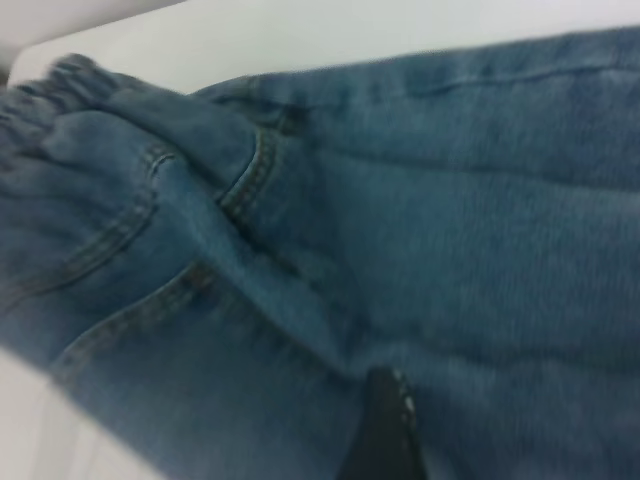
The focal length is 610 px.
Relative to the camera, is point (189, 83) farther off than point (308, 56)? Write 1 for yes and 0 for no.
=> 1
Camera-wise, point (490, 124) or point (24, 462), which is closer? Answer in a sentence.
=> Looking at point (490, 124) and point (24, 462), what sits nearer the lens is point (490, 124).
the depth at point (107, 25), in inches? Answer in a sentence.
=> Measured from the camera, point (107, 25) is 21.7 inches away.
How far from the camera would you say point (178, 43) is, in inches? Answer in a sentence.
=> From where the picture was taken, point (178, 43) is about 18.0 inches away.
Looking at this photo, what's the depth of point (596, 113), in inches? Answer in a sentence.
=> The distance between the camera and point (596, 113) comes out to 8.9 inches.
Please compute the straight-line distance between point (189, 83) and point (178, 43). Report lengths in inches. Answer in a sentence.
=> The distance from point (189, 83) to point (178, 43) is 1.7 inches.
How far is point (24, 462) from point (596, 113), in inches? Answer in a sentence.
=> A straight line from point (24, 462) to point (596, 113) would be 18.8 inches long.
